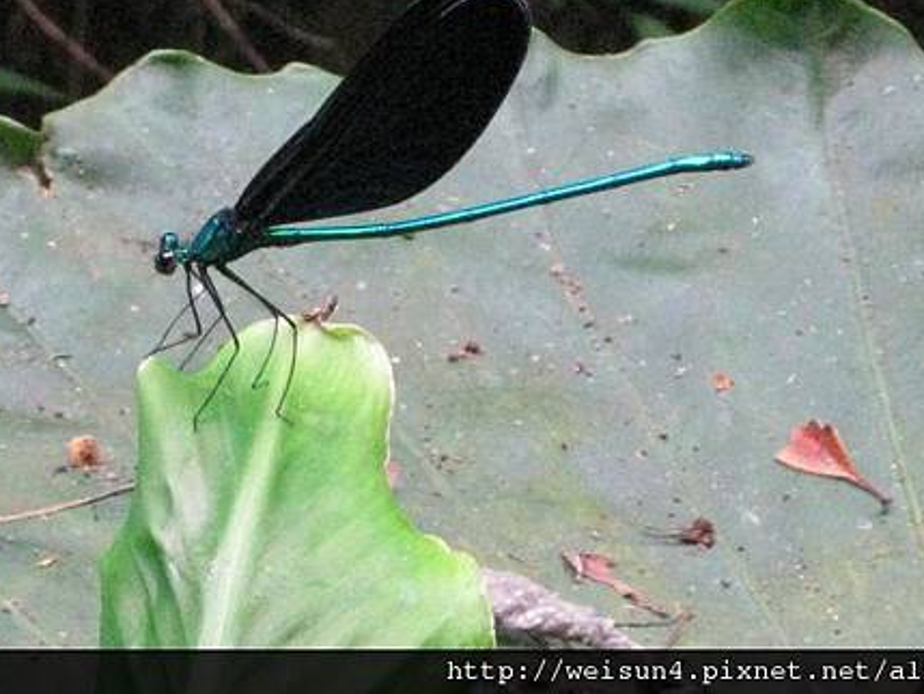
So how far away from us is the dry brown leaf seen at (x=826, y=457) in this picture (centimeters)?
37.9 centimeters.
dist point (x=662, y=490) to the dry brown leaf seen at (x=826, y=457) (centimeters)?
2.2 centimeters.
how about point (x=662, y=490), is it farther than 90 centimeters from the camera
No.
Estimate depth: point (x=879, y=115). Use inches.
16.4 inches.
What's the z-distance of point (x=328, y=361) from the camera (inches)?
13.1 inches.
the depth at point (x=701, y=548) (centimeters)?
36.9 centimeters.
